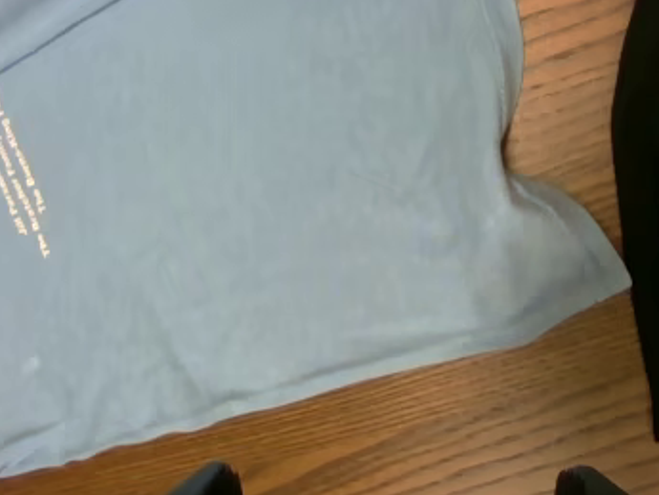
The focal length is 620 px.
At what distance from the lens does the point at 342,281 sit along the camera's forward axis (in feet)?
0.927

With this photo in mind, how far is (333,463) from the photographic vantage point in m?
0.297

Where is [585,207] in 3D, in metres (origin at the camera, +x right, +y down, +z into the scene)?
(0.105, -0.016, 0.244)

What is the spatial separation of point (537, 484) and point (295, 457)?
0.381 ft

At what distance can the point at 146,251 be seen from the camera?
12.38 inches

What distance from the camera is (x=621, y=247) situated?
0.789 feet

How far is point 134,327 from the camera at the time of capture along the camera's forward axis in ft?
1.059

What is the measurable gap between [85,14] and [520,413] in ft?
0.895

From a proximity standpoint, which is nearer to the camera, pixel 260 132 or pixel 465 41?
pixel 465 41

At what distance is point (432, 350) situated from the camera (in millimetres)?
273

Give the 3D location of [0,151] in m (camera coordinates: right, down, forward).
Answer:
(-0.165, -0.048, 0.334)

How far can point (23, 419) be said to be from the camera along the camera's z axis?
0.355 m

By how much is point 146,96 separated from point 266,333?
0.124 meters

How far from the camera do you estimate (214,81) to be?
0.290 meters

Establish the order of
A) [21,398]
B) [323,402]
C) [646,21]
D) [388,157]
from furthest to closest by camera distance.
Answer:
[21,398]
[323,402]
[388,157]
[646,21]

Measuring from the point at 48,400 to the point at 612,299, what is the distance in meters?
0.293

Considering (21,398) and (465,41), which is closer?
(465,41)

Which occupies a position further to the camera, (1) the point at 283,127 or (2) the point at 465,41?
(1) the point at 283,127

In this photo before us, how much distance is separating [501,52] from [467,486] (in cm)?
19.1

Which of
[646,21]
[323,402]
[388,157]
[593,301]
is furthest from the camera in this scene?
[323,402]

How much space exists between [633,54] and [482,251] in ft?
0.315

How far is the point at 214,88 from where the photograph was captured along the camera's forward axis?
291mm

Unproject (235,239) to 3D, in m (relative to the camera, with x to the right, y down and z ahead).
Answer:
(-0.043, -0.003, 0.298)
